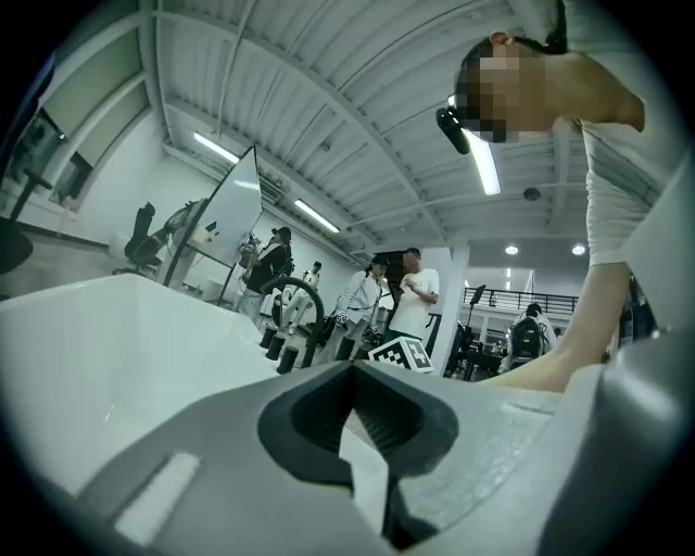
Point <226, 325> is at a depth of 0.63 metres.
The picture puts point <465, 348> at a depth of 3.15 metres.
Of point <213, 348> and point <421, 171>, the shallower in depth is point <213, 348>.
